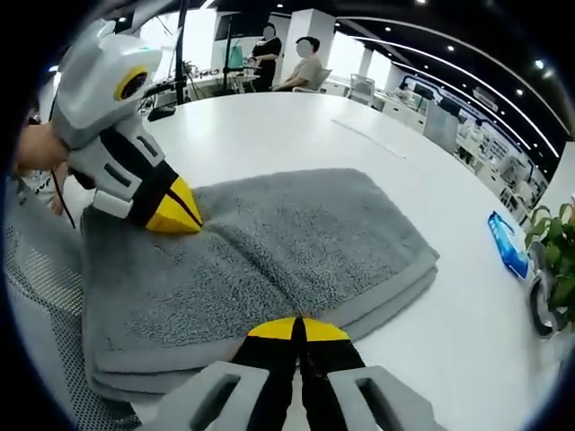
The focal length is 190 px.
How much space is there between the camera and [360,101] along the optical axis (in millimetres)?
2294

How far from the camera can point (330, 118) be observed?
477 mm

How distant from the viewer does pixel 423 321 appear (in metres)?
0.12

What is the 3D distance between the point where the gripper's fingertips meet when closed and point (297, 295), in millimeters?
15

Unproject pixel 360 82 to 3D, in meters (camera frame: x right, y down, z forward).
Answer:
(1.006, -2.229, 2.101)

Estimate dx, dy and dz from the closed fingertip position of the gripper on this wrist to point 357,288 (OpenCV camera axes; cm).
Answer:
(3.5, -1.1, 0.3)

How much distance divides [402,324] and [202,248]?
6.82 inches

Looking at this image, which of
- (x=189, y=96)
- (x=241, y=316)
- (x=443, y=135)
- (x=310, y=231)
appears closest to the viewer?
(x=241, y=316)

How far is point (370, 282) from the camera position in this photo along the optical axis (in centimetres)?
13.5

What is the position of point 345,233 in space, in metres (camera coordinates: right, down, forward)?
(0.046, 0.004, 0.168)

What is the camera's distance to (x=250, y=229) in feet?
0.50

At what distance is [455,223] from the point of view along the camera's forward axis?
239mm

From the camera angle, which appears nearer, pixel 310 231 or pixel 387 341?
pixel 387 341

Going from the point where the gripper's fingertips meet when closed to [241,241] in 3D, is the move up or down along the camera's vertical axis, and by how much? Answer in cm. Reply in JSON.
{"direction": "up", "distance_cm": 4.6}

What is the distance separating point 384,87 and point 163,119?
20.851 ft

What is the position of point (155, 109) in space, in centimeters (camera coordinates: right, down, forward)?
(-44.2, -38.4, 39.1)

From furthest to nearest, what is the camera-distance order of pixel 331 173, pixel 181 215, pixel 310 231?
pixel 331 173 > pixel 310 231 > pixel 181 215

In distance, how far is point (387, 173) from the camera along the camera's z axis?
0.29m

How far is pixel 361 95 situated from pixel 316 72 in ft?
3.71

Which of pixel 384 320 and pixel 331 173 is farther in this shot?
pixel 331 173

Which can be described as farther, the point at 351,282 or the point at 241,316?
the point at 351,282

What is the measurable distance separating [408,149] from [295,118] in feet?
1.09

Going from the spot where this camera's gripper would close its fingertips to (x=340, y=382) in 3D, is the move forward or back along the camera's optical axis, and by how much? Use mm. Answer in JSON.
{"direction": "back", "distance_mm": 78}

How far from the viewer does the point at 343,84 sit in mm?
2387

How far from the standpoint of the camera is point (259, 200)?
18.1 cm

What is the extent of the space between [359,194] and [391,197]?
68 mm

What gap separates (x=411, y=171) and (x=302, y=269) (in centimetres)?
34.0
